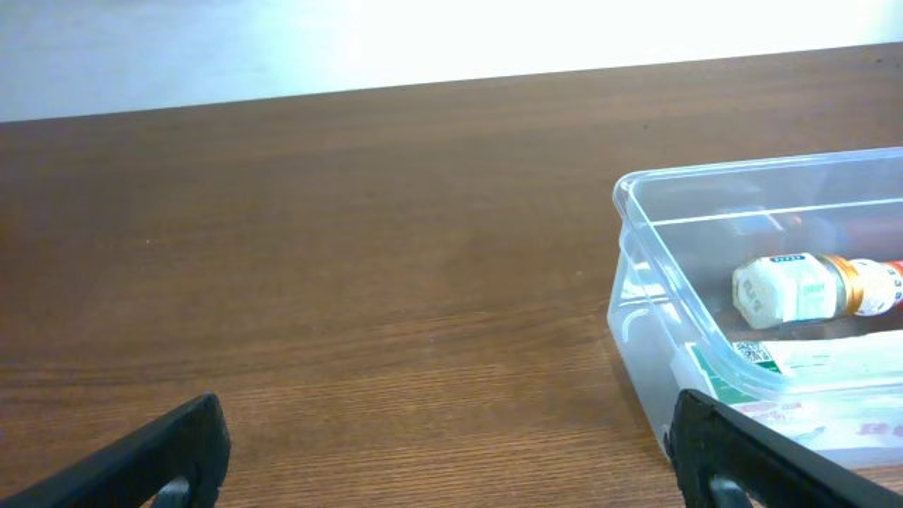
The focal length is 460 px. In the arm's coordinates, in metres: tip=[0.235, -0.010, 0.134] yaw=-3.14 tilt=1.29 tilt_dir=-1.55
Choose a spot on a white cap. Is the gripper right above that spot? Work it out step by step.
White cap: at (785, 284)
Spot straight below the gripper: below the picture
Gap right in the picture ≈ 0.183 m
Gap up in the picture ≈ 0.133 m
Picture right, in the arm's axes = (cos(yaw), sin(yaw)) = (cos(-3.14), sin(-3.14)) = (-1.000, -0.002)
Picture up, in the arm's axes = (-sin(yaw), cos(yaw)) = (0.002, -1.000)
Move = gap right · picture right + gap up · picture up = 0.183 · (-1.000, -0.002) + 0.133 · (0.002, -1.000) = (-0.183, -0.133) m
Target = tip + move = (0.235, -0.010) + (-0.183, -0.133) = (0.052, -0.143) m
Length of the move = √((-0.183)² + (-0.133)²) = 0.226 m
Lined up (within 0.02 m)? 0.226 ≥ 0.02, so no
